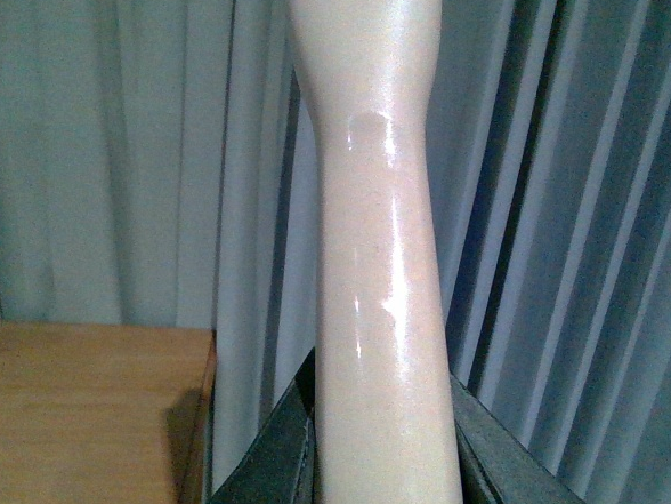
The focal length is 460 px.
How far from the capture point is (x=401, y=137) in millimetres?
92

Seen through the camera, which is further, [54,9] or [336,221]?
[54,9]

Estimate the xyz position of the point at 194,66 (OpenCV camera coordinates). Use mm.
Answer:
(-205, -269, 663)

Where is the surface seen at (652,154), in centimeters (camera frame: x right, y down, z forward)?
(52.6, -16.1, 75.7)

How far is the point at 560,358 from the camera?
89.9 cm

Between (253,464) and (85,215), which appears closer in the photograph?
(253,464)

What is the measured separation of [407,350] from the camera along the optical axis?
75mm

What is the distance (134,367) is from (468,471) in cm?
66.8

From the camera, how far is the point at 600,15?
0.705 m

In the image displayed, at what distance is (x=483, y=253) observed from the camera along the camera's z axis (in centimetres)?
76.6

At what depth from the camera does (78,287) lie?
0.727 metres

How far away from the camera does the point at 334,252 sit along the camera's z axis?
8.4 centimetres

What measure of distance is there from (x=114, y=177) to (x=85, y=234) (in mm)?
101

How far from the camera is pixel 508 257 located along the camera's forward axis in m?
0.783

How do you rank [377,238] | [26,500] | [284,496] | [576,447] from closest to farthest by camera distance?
[284,496] → [377,238] → [26,500] → [576,447]

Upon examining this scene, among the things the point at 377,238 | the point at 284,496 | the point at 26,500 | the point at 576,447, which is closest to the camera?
the point at 284,496

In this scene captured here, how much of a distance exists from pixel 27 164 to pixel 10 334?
26.5cm

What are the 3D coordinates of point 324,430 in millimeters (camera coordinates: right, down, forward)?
(-2, 29, 73)

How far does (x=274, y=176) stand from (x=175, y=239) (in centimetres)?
19.6

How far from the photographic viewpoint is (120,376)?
620 mm

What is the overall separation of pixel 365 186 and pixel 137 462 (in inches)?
19.85

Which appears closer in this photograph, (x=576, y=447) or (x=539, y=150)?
(x=539, y=150)
